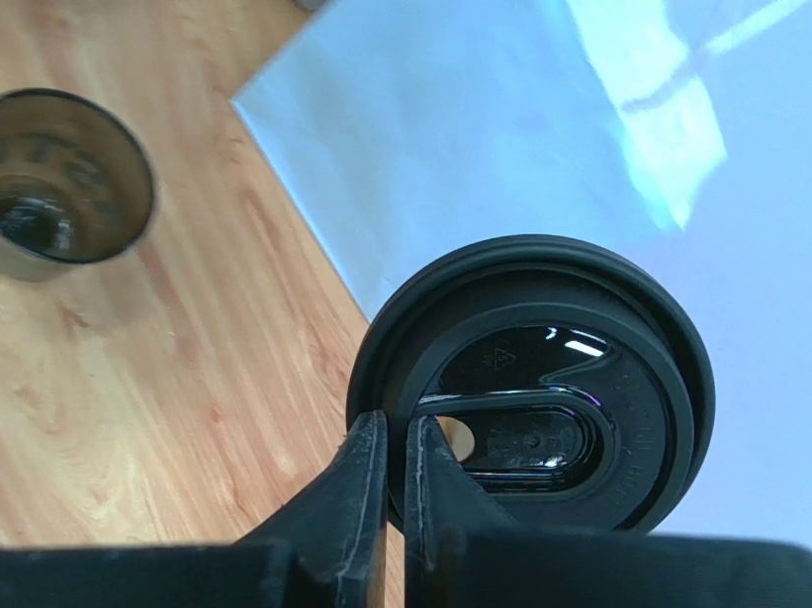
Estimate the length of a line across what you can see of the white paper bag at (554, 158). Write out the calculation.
Real size ≈ 32.2 cm
Edges: (268, 158), (723, 158)
Size in pixels = 723 - 268 = 455 px
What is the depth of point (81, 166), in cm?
36.4
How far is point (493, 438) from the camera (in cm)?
15.0
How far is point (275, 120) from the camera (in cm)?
47.3
